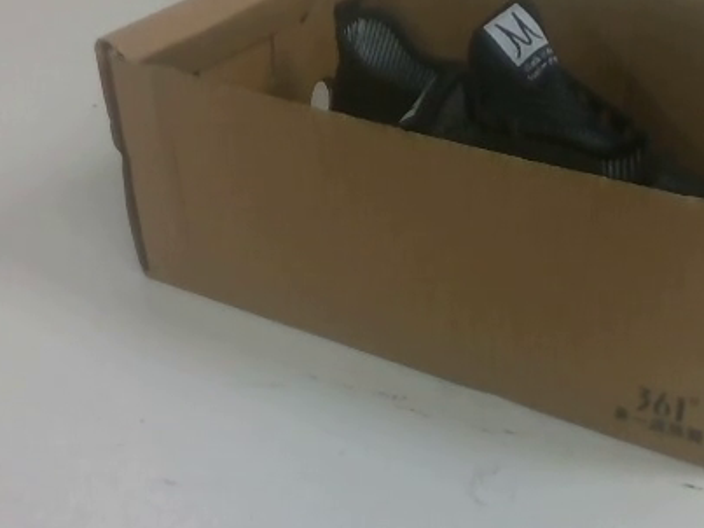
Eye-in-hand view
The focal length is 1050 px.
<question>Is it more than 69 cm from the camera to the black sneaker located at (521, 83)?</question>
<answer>no</answer>
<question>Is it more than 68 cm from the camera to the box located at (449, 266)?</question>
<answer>no</answer>
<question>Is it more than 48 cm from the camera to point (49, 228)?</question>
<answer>yes</answer>
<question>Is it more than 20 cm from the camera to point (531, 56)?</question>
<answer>yes</answer>
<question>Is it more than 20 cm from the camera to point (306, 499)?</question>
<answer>yes</answer>
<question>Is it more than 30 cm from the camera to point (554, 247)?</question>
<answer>yes</answer>
